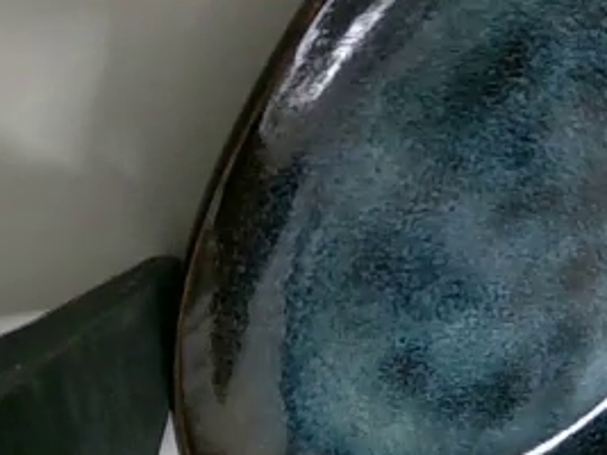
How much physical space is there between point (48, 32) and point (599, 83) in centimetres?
9.7

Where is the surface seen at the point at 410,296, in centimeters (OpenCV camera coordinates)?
(2.1, 1.3, 17.4)

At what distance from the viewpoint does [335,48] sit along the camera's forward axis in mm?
133

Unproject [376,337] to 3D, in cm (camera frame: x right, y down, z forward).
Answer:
(1.5, 2.1, 17.6)

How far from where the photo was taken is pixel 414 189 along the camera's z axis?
0.158m

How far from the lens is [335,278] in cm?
16.2

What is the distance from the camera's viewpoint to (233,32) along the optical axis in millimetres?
132

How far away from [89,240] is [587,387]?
134 mm

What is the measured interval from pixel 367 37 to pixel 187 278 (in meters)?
0.047

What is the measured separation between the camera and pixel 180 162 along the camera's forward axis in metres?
0.142

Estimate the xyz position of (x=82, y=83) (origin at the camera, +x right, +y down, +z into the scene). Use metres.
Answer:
(-0.030, -0.020, 0.127)

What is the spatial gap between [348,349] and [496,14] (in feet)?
0.231

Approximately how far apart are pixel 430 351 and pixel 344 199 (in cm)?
5.0

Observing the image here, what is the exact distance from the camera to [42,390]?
0.335 feet

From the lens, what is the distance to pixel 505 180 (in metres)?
0.167

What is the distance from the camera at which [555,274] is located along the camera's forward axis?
18.9cm

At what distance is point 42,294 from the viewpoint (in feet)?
0.480

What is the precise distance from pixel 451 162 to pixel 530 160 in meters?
0.019
